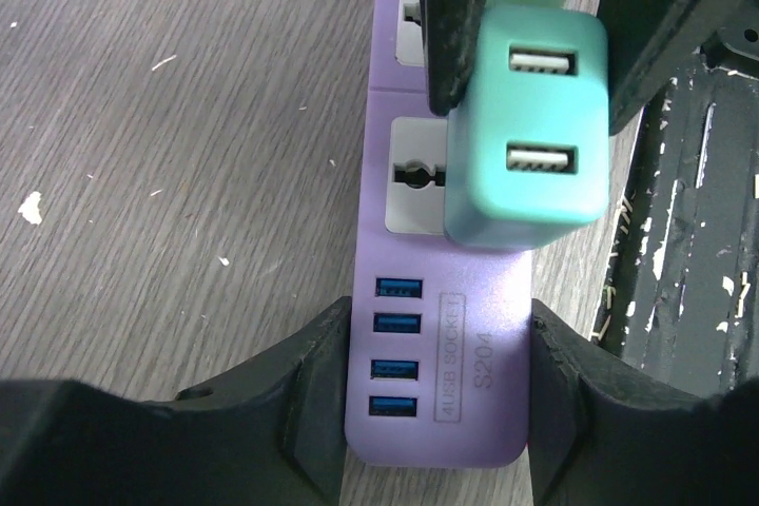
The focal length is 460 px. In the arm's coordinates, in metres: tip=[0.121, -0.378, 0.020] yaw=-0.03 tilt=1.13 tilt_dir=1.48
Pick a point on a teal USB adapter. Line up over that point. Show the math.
Teal USB adapter: at (528, 153)
Spot straight below the gripper: (436, 310)
Gap right in the picture ≈ 0.009 m
Gap up in the picture ≈ 0.016 m
Picture right, in the arm's axes = (cos(yaw), sin(yaw)) = (cos(-0.03), sin(-0.03)) = (1.000, -0.030)
Picture up, in the arm's axes = (-sin(yaw), cos(yaw)) = (0.030, 1.000)
Move = gap right · picture right + gap up · picture up = 0.009 · (1.000, -0.030) + 0.016 · (0.030, 1.000) = (0.009, 0.016) m
Goal = tip + move = (0.121, -0.378) + (0.009, 0.016) = (0.130, -0.362) m
Length of the move = √(0.009² + 0.016²) = 0.018 m
Lined up before the move (within 0.02 m)? 0.018 < 0.02, so yes
